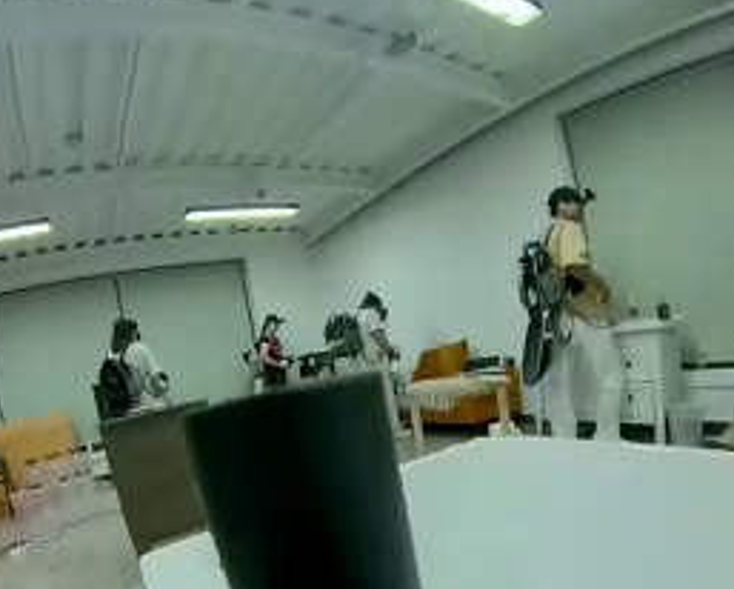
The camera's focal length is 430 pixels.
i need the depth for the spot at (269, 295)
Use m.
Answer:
About 5.59 m.
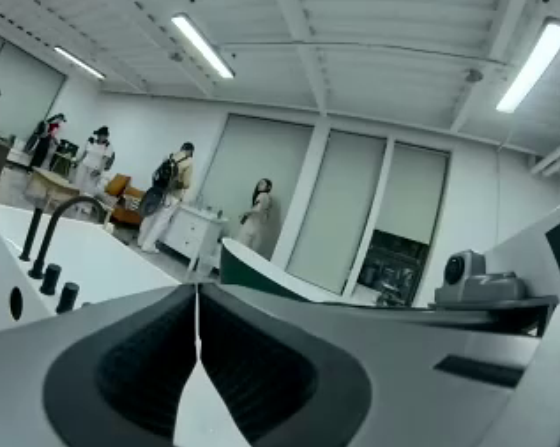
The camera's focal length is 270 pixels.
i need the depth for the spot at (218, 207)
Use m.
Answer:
About 4.30 m.
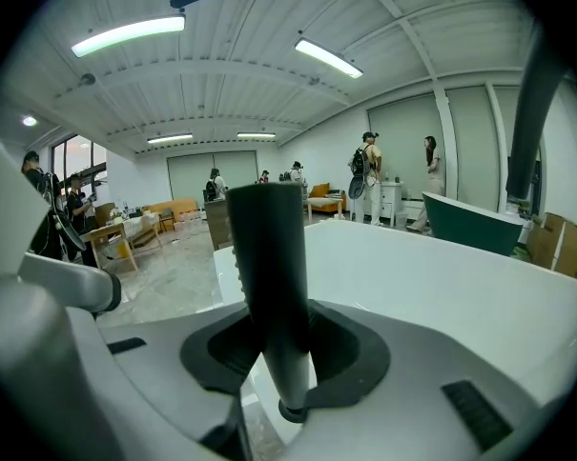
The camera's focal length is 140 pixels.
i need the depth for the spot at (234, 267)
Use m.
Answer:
About 0.43 m.
